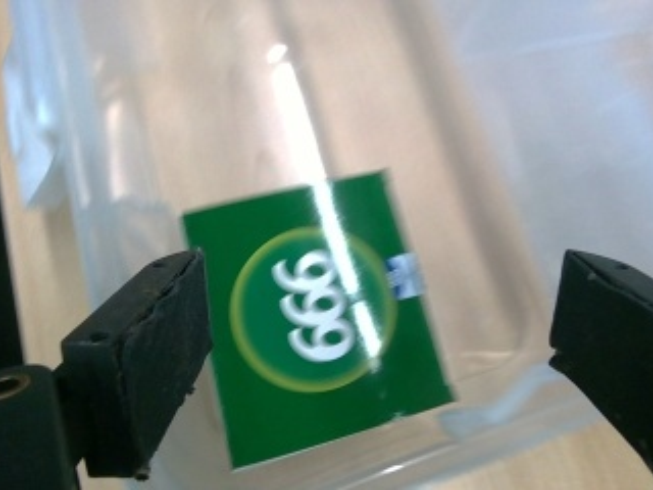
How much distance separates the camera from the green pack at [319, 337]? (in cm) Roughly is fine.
About 21 centimeters.
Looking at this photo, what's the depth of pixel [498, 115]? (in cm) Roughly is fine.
Roughly 28 centimeters from the viewpoint.
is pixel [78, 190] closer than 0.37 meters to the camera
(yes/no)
Yes.
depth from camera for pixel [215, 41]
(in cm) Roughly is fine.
It's about 27 centimeters away.
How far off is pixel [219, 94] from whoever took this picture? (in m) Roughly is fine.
Roughly 0.26 meters.
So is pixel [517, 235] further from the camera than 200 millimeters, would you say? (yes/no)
Yes.
